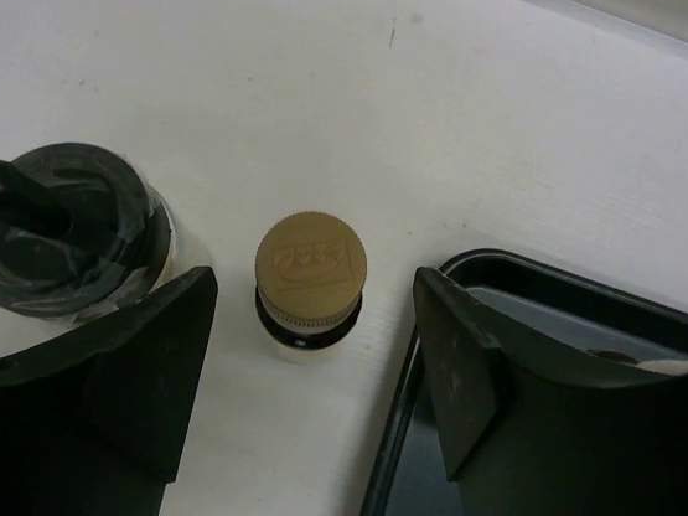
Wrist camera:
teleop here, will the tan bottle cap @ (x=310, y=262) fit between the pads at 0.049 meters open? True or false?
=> True
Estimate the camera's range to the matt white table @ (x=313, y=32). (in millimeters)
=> 318 millimeters
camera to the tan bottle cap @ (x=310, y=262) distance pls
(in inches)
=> 4.7 inches
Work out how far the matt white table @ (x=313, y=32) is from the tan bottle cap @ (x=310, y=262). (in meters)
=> 0.240 meters
